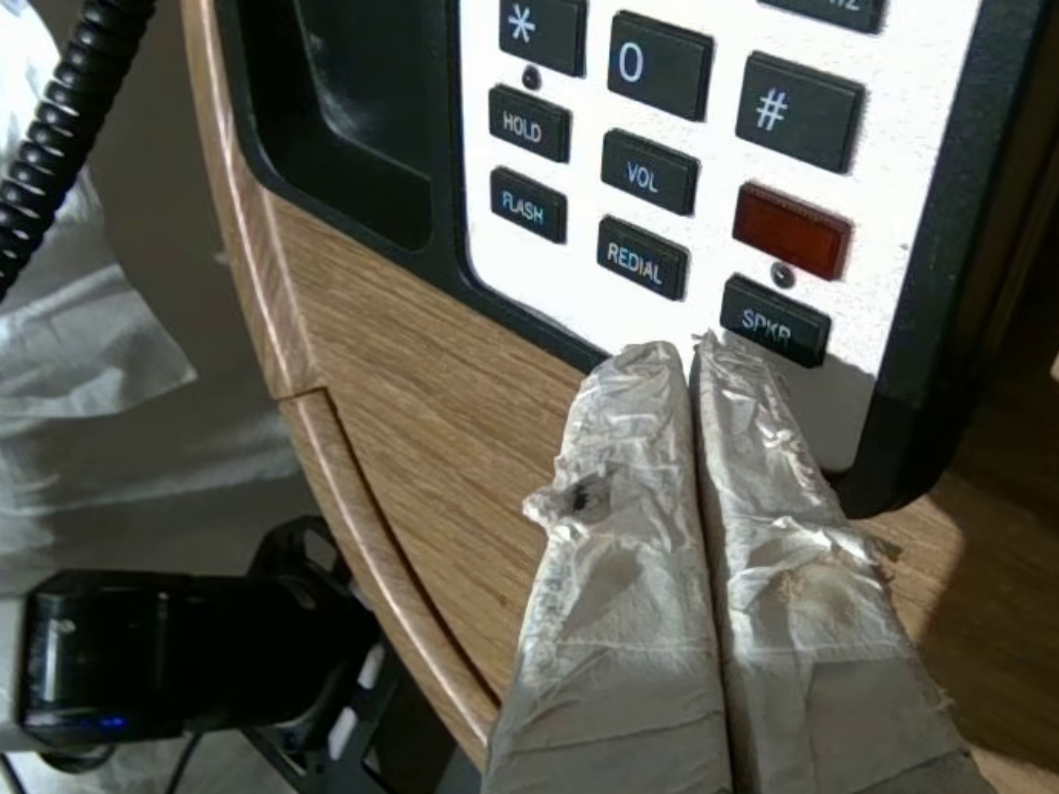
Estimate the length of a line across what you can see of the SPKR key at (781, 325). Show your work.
Actual size ≈ 1.5 cm
Opposite edges: (723, 298), (824, 345)
Size in the image = √((824 - 723)² + (345 - 298)²) = 111 px
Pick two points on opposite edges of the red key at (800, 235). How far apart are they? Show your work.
Actual size ≈ 1.5 cm
Opposite edges: (736, 210), (846, 253)
Size in the image = √((846 - 736)² + (253 - 210)²) = 118 px
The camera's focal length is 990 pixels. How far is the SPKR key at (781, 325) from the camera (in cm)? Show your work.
Distance = focal length · actual size / size in the image = 990 · 1.5 / 111 = 13.4 cm
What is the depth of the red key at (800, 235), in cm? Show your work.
Distance = focal length · actual size / size in the image = 990 · 1.5 / 118 = 12.6 cm
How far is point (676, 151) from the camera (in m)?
0.125
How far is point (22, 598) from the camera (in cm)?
43.6
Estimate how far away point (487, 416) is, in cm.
22.6
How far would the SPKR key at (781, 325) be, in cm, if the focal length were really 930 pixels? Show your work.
Distance = focal length · actual size / size in the image = 930 · 1.5 / 111 = 12.6 cm
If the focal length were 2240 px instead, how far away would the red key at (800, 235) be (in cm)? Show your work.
Distance = focal length · actual size / size in the image = 2240 · 1.5 / 118 = 28.5 cm
